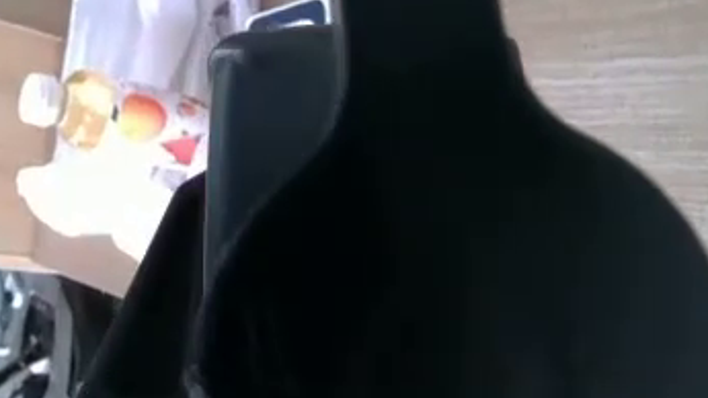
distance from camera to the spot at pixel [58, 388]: 192.7 cm.
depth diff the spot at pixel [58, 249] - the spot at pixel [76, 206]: 33.9 cm.
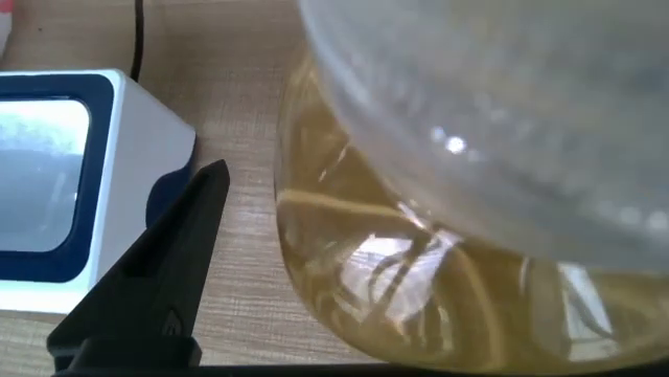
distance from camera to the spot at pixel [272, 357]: 16.5 cm.
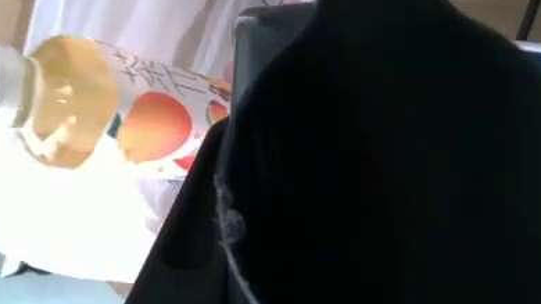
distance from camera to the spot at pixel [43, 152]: 21.7 cm.
